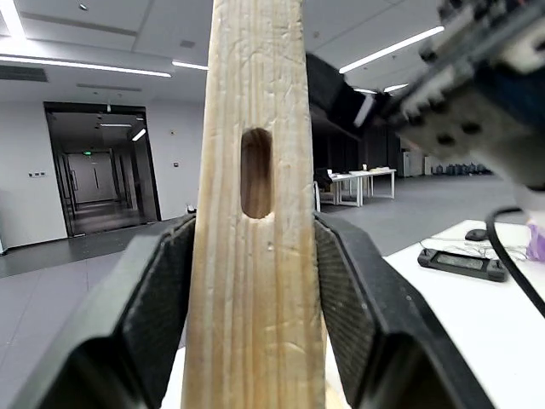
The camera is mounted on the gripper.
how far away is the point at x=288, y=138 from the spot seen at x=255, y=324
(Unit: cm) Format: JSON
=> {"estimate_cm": 6.1}
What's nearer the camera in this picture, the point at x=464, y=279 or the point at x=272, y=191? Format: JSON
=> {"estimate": "point at x=272, y=191"}
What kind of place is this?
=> It looks like a large, open indoor office or lab space with a grey floor and ceiling strip lights.
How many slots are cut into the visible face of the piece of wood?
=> There is one slot in the visible face of the wood.
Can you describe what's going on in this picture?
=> A pair of dark gripper fingers is holding a pale piece of wood upright, with a rounded slot cut into it. Part of another robot arm appears at the upper right, above a white tabletop with a dark device and a cable. Behind them is a large room with grey flooring, strip lights and an open doorway on the left.
